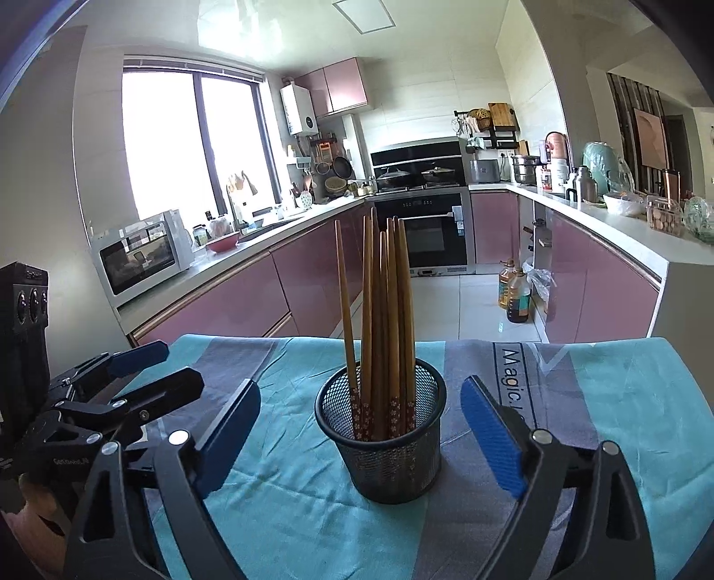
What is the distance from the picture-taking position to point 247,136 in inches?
73.82

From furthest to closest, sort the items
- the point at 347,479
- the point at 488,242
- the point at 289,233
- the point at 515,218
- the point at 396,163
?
the point at 396,163 > the point at 488,242 > the point at 515,218 > the point at 289,233 > the point at 347,479

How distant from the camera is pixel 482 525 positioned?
14.8 cm

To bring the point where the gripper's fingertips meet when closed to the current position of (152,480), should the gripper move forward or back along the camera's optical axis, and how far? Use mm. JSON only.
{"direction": "back", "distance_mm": 74}

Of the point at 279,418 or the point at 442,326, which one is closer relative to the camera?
the point at 279,418

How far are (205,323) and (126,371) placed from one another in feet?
2.48

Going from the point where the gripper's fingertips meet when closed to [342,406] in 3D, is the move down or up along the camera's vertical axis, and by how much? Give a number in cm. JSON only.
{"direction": "down", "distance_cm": 3.8}

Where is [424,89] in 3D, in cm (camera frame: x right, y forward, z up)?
(67.5, 206.6, 224.2)

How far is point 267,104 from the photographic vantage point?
190.2 centimetres

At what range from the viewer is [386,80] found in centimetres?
211.7

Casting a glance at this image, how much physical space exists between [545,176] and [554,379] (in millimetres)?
1693

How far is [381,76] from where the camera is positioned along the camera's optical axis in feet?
6.90

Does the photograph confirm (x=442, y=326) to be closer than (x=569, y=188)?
No

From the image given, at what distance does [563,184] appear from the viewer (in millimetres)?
1150

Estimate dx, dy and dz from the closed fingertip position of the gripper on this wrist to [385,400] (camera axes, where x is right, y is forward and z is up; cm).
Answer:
(1.9, 6.6, -3.1)

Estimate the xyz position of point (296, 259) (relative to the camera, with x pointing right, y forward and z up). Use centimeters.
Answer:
(-31.9, 138.8, 25.6)

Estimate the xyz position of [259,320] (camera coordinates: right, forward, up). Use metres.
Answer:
(-0.413, 1.096, -0.048)

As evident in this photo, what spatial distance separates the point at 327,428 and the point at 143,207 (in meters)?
1.61

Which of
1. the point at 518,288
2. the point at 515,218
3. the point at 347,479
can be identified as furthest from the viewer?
the point at 515,218

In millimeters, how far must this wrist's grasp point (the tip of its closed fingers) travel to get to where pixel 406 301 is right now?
92

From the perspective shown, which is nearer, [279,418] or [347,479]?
[347,479]

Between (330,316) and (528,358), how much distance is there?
148.7 cm

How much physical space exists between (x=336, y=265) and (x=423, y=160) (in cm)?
141.7

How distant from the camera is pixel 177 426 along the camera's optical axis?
307 millimetres

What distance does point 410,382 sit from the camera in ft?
0.63

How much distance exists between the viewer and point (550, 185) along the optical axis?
1.29 meters

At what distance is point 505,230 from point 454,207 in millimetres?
494
